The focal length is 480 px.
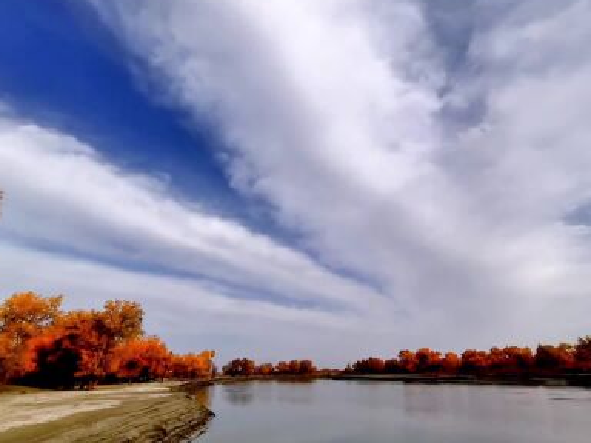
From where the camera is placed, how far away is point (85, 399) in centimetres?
5530

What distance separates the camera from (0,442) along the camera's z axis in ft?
69.4

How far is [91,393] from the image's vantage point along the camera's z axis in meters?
72.9

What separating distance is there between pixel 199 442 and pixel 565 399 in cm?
6226

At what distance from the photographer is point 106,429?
95.0 feet

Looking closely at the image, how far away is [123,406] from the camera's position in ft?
141

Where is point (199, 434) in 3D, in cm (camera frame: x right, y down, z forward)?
(-795, 1785, 4045)

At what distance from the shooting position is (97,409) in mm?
39172

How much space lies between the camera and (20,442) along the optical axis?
21.4m

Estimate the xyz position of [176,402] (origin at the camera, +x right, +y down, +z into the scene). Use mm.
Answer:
(-13204, 20259, 54305)

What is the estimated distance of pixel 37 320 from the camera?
8202 centimetres

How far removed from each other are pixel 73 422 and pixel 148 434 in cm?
530

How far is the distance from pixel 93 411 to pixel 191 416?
11.6 m

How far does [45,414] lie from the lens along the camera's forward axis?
33.9 m

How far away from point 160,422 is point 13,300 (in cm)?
5549

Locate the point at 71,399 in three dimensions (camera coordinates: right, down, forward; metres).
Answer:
(-24.91, 19.93, 54.97)
